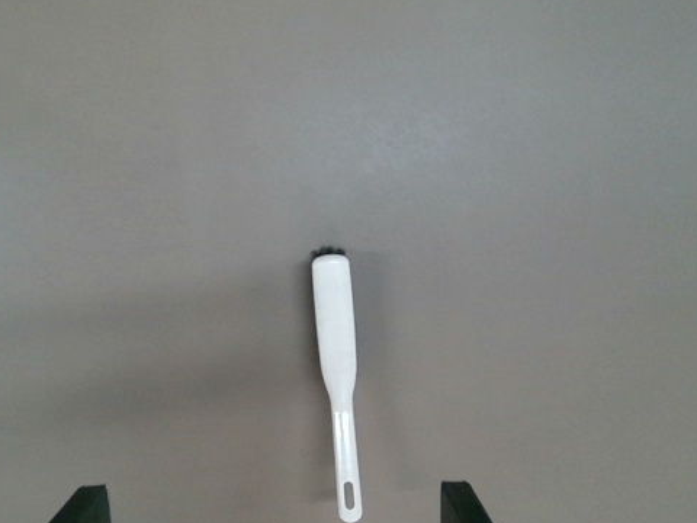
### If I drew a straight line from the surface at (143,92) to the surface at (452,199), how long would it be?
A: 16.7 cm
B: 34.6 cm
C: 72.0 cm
B

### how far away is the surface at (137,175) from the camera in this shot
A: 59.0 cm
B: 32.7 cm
A

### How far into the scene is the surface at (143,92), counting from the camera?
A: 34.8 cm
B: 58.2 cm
B

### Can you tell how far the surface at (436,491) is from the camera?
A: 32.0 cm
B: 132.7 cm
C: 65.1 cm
C

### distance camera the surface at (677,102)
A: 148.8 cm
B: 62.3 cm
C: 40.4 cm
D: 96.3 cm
B

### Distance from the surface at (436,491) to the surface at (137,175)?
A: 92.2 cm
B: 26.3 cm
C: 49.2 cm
C

